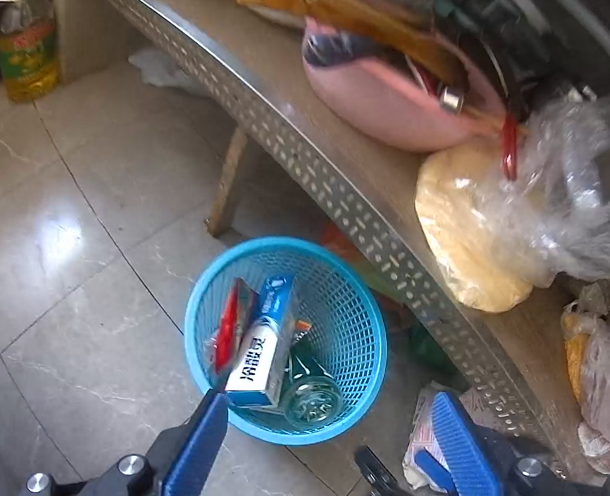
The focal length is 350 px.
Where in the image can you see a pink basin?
(383, 98)

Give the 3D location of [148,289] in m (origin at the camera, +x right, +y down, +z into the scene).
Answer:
(-0.271, 0.063, 0.559)

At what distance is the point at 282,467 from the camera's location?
49.4 cm

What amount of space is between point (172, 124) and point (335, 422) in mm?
718

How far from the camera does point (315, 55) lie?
0.212m

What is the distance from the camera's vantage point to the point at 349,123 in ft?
1.191

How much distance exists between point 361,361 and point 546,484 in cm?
40.6

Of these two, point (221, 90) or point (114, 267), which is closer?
point (221, 90)

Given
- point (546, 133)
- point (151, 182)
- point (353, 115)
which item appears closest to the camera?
point (546, 133)

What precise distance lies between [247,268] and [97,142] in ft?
1.688

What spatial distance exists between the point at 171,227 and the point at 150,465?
2.000 ft

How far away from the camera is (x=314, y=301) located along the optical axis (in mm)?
521

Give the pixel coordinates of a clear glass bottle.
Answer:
[312, 399]

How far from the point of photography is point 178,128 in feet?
2.453

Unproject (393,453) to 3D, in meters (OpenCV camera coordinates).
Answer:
(0.171, 0.392, 0.575)

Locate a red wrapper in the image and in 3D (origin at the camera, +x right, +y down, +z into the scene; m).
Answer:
(230, 325), at (-0.083, 0.084, 0.372)

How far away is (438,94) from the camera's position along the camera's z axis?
296mm

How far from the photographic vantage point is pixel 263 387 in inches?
13.34

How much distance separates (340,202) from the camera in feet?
1.139

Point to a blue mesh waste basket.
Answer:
[354,325]

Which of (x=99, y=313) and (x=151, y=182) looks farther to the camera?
(x=151, y=182)

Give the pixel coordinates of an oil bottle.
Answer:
(26,50)
